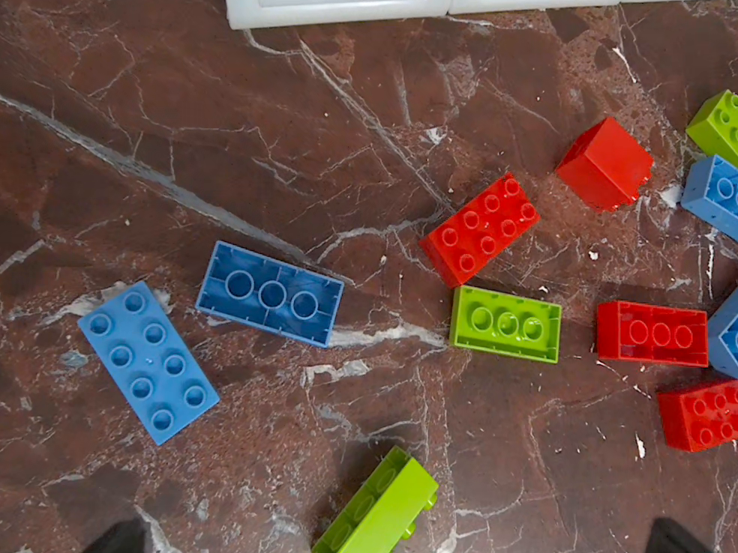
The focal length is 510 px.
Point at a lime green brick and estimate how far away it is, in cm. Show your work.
Position in the image: (374, 528)
Endpoints: (345, 504), (397, 544)
Size in pixels = √((397 - 345)² + (544 - 504)²) = 66 px
Actual size ≈ 3.0 cm
Depth = focal length · actual size / size in pixels = 510 · 3.0 / 66 = 23.2 cm
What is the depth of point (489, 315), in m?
0.286
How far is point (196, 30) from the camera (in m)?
0.275
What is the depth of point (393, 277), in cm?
28.6
